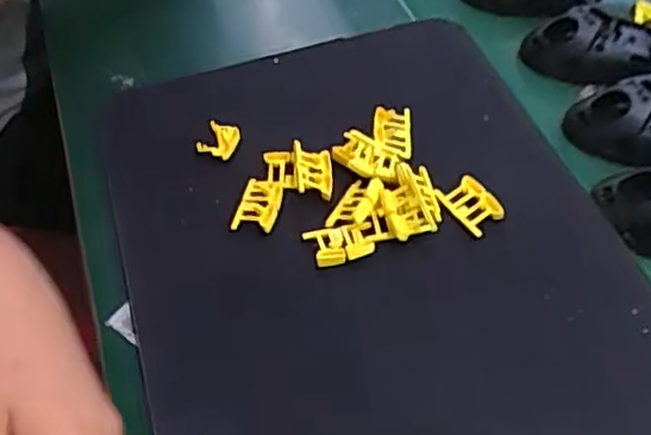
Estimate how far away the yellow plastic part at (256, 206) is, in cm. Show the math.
Opposite edges: (252, 178), (233, 231)
Real size: about 3.7 cm
Size in pixels = sqrt((252 - 233)^2 + (231 - 178)^2) = 56 px
Focal length: about 720 px
Distance = focal length * real size / size in pixels = 720 * 3.7 / 56 = 47.6 cm
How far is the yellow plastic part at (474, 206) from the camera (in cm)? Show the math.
Opposite edges: (436, 188), (483, 235)
Real size: about 4.2 cm
Size in pixels = sqrt((483 - 436)^2 + (235 - 188)^2) = 66 px
Distance = focal length * real size / size in pixels = 720 * 4.2 / 66 = 45.8 cm
